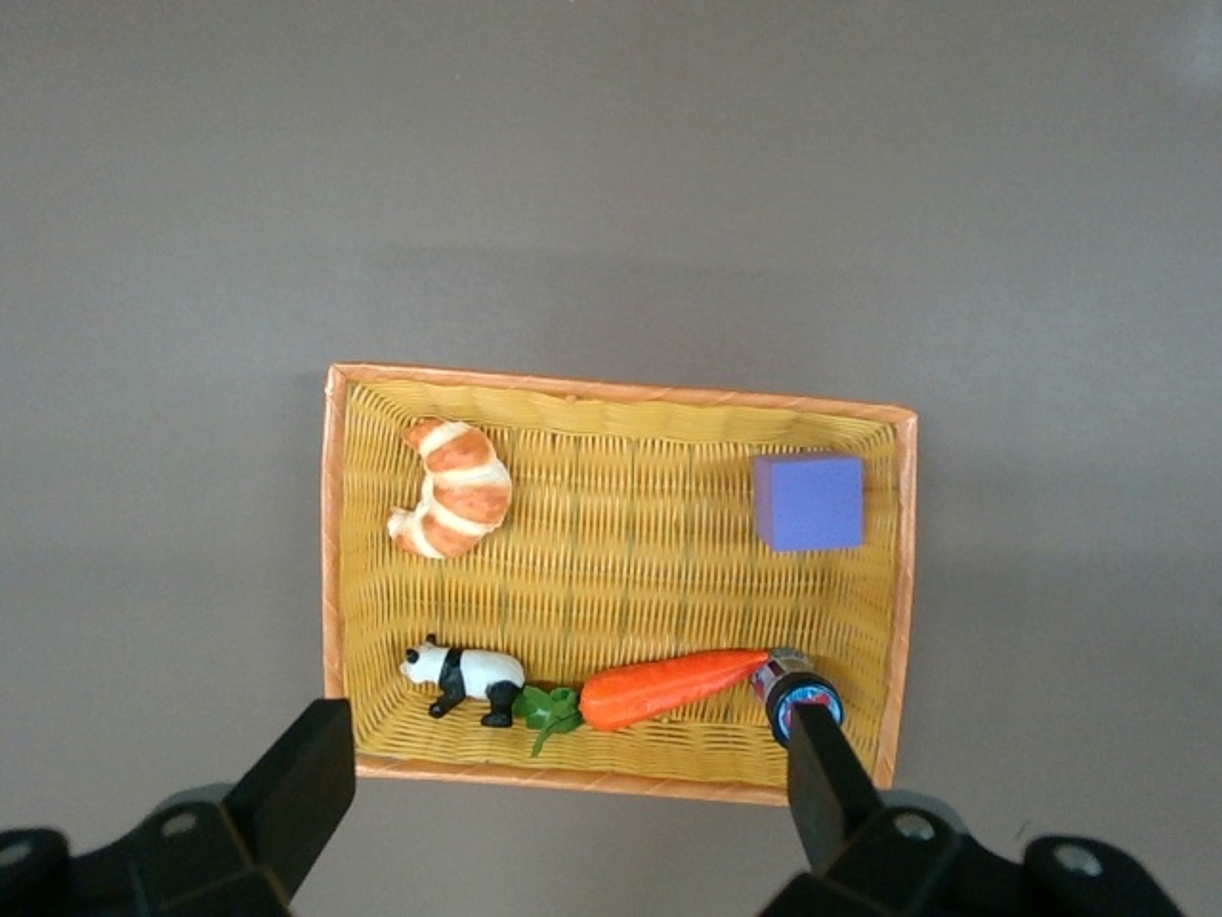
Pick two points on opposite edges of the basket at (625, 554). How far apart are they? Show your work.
True size ≈ 39.6 cm
Opposite edges: (324, 566), (909, 607)
Size in pixels = √((909 - 324)² + (607 - 566)²) = 586 px
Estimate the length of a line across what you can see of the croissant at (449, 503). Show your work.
True size ≈ 9.6 cm
Opposite edges: (440, 558), (464, 422)
Size in pixels = √((464 - 440)² + (558 - 422)²) = 138 px
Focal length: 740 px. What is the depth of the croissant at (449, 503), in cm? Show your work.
Depth = focal length × true size / size in pixels = 740 × 9.6 / 138 = 51.5 cm
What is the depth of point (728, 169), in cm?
53.9
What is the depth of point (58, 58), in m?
0.53
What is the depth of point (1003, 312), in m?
0.55
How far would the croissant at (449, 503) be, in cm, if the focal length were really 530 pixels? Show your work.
Depth = focal length × true size / size in pixels = 530 × 9.6 / 138 = 36.9 cm
